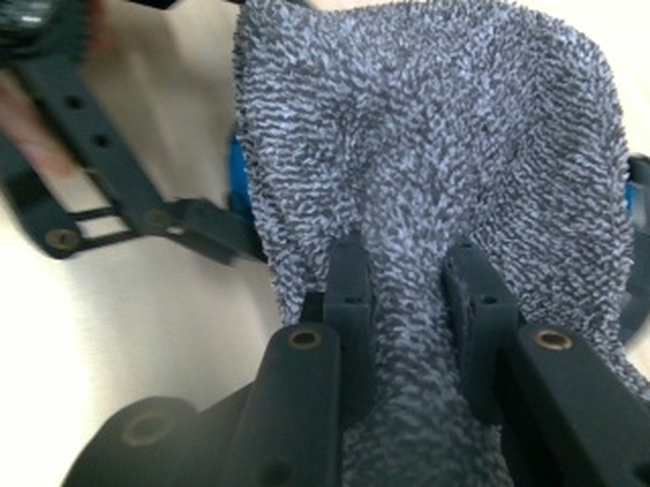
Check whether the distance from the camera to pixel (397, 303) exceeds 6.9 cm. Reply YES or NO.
YES
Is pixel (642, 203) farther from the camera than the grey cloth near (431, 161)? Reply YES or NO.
YES
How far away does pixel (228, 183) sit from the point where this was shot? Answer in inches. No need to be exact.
6 in
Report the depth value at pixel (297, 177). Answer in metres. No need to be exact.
0.10 m
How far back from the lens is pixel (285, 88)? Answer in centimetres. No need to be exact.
10 cm
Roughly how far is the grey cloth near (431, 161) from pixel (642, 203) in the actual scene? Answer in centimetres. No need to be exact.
9 cm
